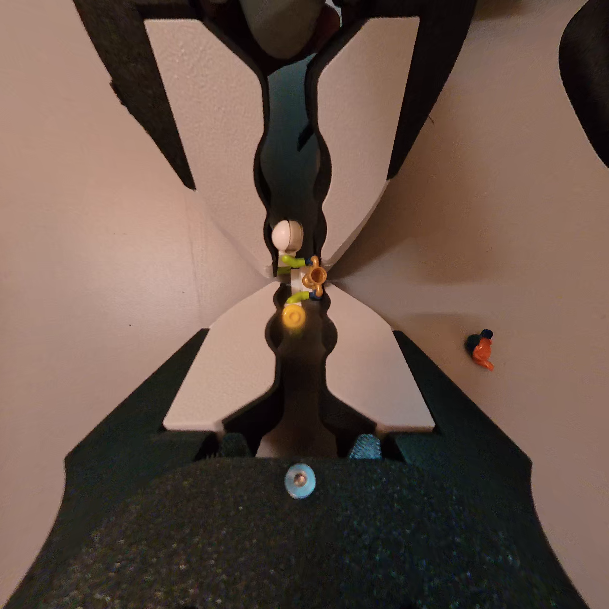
Operator: How far into the scene is the pale table at column 82, row 263, counting from the camera? In inches, please.
Robot: 5.6
Operator: Based on this photo, what's the distance between point column 356, row 333 and the pale table at column 82, row 263? In inches, please.
Robot: 6.1
Operator: Depth estimate for point column 586, row 41, please. In inches, please.
Robot: 5.8
